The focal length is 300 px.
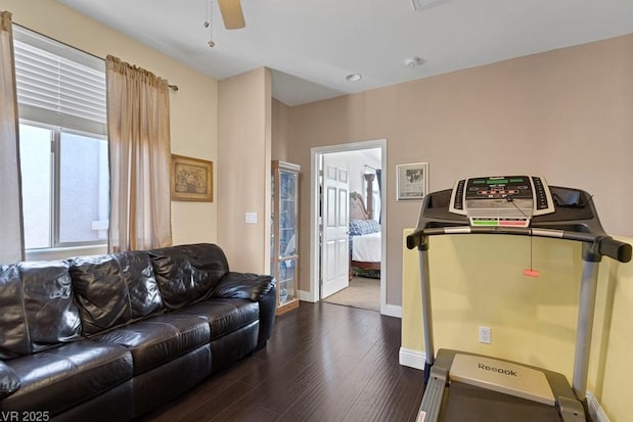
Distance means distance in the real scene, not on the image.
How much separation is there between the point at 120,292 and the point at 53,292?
39cm

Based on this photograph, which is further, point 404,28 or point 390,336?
point 390,336

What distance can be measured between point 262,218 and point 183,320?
141 centimetres

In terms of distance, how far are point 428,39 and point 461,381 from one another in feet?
9.01

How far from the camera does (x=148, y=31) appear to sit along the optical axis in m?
2.71

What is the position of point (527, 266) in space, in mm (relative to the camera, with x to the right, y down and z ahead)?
(1450, 380, 2085)

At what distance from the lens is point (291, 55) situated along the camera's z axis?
121 inches

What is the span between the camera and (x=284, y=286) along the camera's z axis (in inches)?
162

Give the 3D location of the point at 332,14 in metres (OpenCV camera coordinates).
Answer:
(0.13, -1.56, 2.41)

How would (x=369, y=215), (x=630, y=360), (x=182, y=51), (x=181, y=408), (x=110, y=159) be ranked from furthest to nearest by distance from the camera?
(x=369, y=215) > (x=182, y=51) > (x=110, y=159) > (x=181, y=408) > (x=630, y=360)

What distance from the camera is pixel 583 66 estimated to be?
2.83 metres

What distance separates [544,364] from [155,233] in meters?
3.27

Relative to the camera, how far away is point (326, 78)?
3564mm

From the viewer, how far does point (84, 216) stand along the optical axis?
2.56 meters

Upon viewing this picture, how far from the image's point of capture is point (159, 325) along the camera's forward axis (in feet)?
6.81

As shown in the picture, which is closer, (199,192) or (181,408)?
(181,408)

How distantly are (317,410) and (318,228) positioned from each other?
8.53 ft

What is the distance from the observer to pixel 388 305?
3754 millimetres

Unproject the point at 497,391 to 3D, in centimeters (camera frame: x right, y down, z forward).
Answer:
(102, 102, 170)

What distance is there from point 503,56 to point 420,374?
3.11 meters

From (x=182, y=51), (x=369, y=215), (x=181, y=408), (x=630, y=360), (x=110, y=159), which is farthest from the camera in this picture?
(x=369, y=215)

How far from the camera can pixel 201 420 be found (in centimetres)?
184

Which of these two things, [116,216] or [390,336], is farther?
[390,336]
